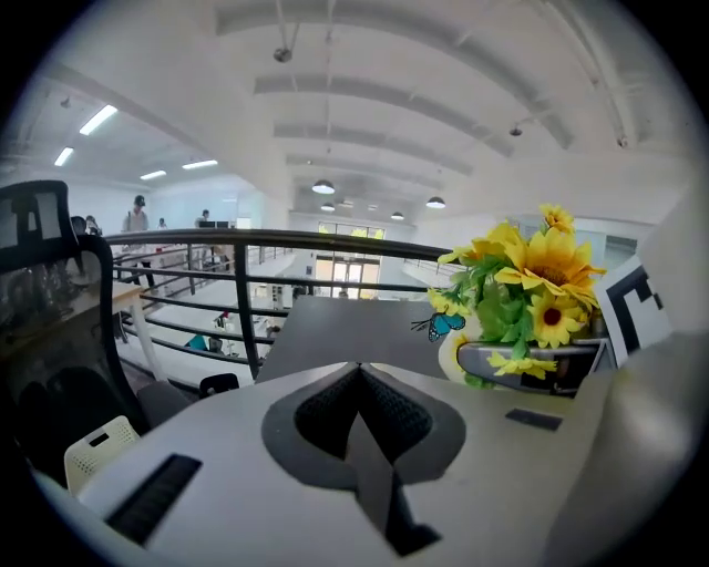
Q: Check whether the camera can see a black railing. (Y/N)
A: Y.
